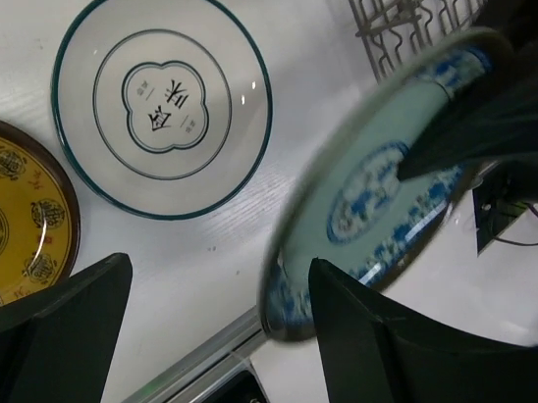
To get the yellow plate at column 0, row 213 out of the picture by the longest sideways route, do I slide it left or right?
Answer: right
To get rid of the part of the white plate at column 161, row 95 with a single half-width crop, which side should I cut away, left or right?
Answer: left
Where should a robot be, right or left of the yellow plate at column 0, row 213, to push it away from the side edge of the picture it's nearest?
Answer: left
